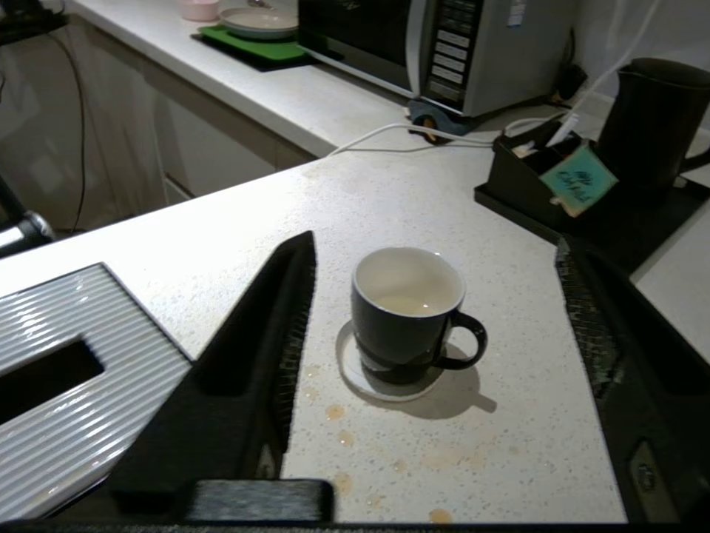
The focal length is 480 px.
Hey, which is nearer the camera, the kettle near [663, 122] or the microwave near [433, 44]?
kettle
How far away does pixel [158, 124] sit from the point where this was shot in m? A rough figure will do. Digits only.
1.29
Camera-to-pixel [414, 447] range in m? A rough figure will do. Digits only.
0.37
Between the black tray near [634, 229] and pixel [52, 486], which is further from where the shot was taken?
black tray near [634, 229]
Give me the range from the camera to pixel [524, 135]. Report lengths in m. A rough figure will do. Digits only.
0.63
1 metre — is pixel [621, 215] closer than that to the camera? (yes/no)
Yes.
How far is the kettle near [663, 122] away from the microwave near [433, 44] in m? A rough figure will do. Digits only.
0.37
